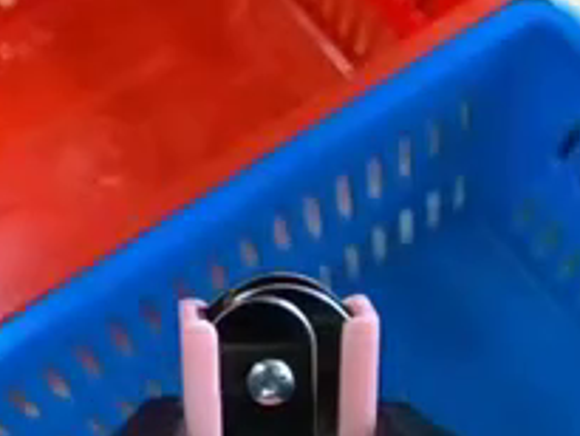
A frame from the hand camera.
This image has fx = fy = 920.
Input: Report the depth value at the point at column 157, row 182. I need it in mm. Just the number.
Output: 219
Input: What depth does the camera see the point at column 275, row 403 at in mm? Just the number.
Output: 94
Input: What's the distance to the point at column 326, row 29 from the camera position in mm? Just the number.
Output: 229
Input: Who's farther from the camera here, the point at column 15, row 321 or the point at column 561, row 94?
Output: point at column 561, row 94
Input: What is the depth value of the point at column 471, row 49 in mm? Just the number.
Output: 165
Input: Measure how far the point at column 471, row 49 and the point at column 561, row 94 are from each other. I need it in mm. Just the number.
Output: 20
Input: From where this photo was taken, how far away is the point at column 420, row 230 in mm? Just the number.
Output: 201
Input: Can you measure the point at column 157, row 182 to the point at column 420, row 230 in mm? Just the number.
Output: 63
